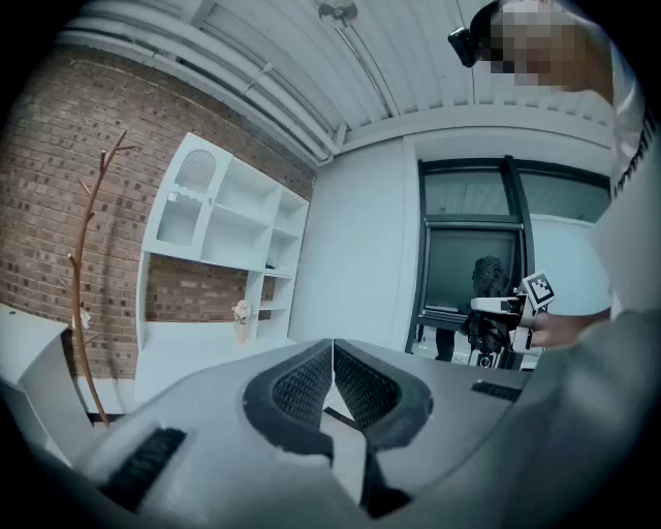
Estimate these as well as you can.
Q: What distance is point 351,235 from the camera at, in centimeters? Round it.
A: 135 cm
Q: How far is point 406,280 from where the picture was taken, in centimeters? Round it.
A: 102 cm
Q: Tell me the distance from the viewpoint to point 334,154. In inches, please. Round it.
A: 54 in
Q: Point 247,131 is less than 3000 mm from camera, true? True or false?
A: true
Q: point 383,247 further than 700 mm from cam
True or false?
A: true
